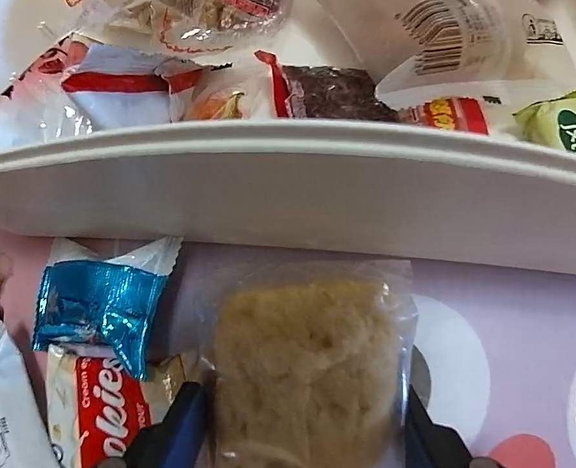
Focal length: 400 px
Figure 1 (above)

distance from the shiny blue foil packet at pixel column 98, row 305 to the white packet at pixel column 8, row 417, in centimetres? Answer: 6.2
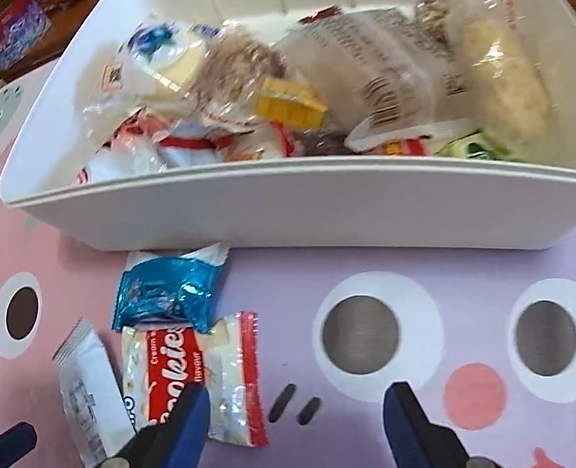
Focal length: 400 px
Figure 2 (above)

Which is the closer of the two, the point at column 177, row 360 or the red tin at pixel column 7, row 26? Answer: point at column 177, row 360
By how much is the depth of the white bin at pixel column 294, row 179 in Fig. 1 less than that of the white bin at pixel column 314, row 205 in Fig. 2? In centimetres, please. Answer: 8.9
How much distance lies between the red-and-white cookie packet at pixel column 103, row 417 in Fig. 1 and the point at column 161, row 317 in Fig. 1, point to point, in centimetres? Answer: 4.3
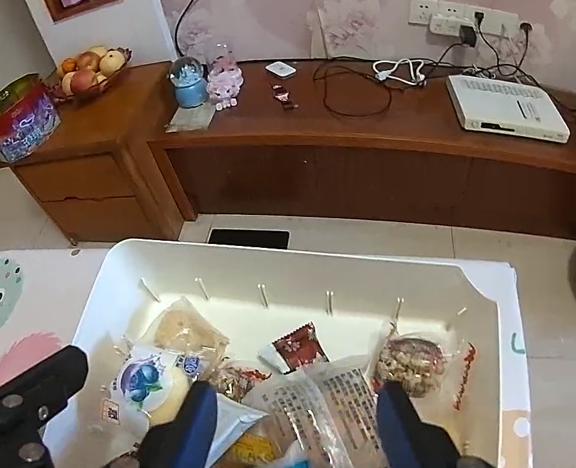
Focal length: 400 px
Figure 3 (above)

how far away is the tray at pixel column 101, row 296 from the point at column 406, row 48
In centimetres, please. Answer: 115.4
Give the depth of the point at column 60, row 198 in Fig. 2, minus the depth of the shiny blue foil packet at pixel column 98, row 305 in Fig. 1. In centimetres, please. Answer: 4.1
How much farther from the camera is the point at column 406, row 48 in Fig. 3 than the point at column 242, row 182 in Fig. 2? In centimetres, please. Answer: 96.3
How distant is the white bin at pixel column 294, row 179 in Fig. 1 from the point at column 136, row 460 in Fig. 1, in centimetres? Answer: 7.0
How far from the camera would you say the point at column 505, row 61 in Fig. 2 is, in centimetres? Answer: 17.5
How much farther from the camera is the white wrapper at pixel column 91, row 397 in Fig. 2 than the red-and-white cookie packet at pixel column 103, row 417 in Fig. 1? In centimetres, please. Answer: 5.4
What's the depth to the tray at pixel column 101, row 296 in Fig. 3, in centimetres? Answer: 29.9
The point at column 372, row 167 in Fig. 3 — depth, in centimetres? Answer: 103.1
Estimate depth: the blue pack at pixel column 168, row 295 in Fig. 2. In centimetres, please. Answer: 19.1
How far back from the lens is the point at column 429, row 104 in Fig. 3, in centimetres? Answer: 100.6
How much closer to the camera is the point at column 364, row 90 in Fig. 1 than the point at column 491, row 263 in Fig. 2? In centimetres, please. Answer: 5.6
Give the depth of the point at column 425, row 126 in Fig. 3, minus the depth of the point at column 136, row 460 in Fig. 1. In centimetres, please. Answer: 87.4
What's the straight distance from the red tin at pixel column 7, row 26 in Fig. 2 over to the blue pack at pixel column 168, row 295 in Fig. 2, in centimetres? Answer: 106.4
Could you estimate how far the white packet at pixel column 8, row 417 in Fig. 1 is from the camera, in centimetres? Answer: 11.0
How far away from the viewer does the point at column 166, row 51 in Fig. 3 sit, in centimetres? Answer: 110.7
